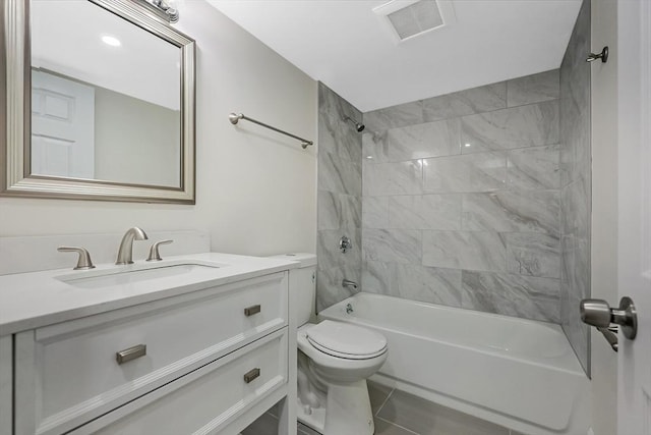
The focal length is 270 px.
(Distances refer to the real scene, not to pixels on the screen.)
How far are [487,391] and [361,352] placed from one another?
2.83 feet

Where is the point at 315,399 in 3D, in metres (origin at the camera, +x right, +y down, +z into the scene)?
(-0.06, 1.10, 1.63)

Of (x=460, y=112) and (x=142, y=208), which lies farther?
(x=460, y=112)

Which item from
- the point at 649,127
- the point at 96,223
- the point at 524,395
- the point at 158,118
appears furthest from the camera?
the point at 524,395

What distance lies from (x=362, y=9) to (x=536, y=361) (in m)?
2.14

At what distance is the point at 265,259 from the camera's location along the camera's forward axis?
1.16 m

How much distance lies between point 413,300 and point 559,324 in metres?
1.06

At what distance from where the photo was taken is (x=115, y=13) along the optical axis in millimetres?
1098

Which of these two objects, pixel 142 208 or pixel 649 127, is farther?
pixel 142 208

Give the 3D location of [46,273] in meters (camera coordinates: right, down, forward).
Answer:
(-0.88, 0.18, 0.85)

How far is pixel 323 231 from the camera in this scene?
2.31 metres

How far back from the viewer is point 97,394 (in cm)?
57

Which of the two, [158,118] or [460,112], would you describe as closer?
[158,118]

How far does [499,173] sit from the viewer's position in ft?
7.27

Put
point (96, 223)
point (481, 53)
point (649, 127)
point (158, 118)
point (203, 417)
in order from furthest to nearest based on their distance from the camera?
point (481, 53) > point (158, 118) > point (96, 223) > point (203, 417) > point (649, 127)

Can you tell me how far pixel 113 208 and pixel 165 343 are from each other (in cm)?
69

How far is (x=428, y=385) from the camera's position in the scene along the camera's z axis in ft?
5.74

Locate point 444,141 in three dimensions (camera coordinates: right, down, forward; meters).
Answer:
(1.07, -0.69, 2.45)

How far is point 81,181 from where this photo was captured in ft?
3.25

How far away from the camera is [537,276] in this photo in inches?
81.7

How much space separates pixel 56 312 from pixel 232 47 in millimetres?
1594

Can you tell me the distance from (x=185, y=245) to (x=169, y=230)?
3.8 inches

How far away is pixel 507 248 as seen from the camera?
2186 mm
